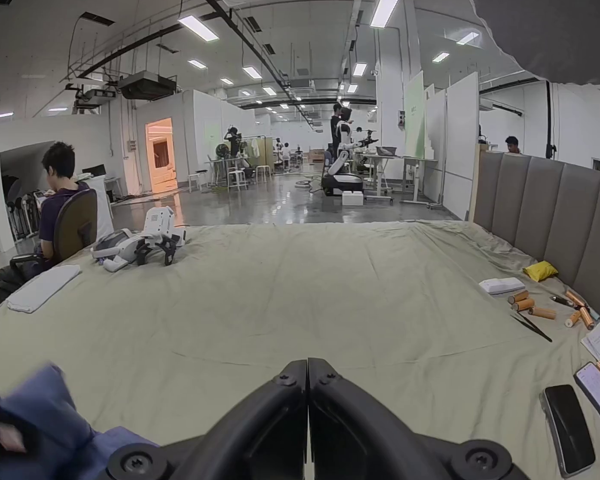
Query: Which is nearer to the camera, would you say: point 340,145 or point 483,106?
Result: Point 340,145, it seems.
Query: What is the distance between the camera and point 496,84?
Result: Roughly 5.16 metres.
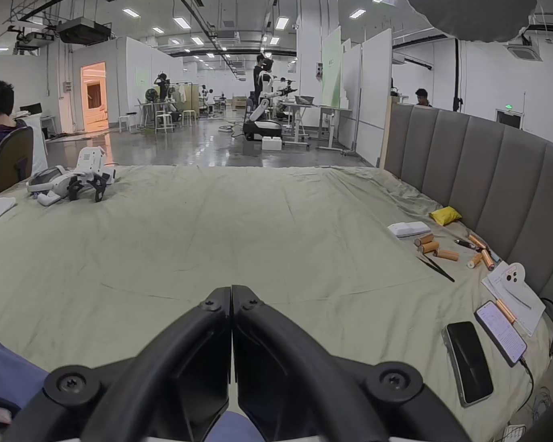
Query: Which is nearer to the camera, would you say: point 241,133 or point 233,112?
Result: Point 241,133, it seems.
Query: What is the distance between the camera and point 328,297?
Result: Roughly 0.40 metres.
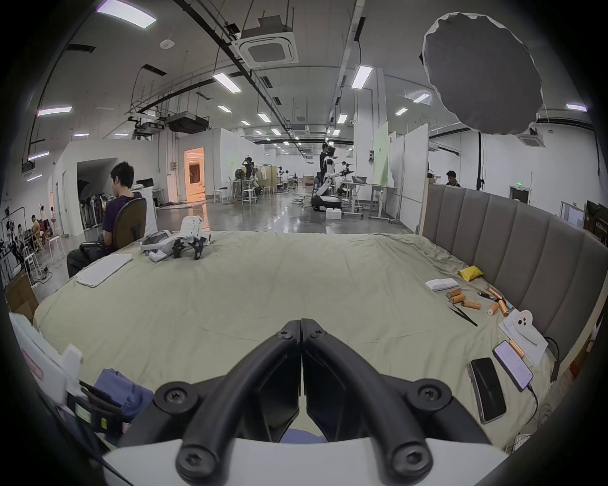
Query: Which is nearer to the camera, would you say: point 326,211 or point 229,248?
Result: Point 229,248, it seems.
Query: What is the distance between the camera and point 200,115?
Result: Roughly 5.21 metres.
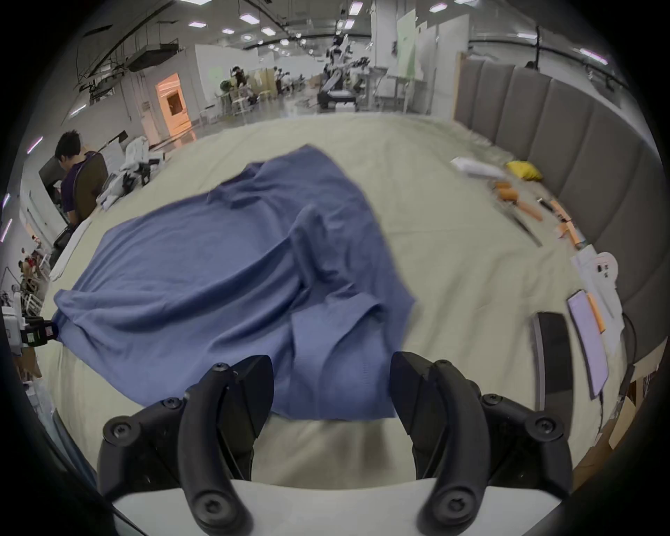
Query: Which is nearer to the camera, would you say: point 451,140 or point 358,208?
Result: Point 358,208, it seems.
Query: What is the distance between the camera and point 367,197?
Result: Roughly 0.26 metres.
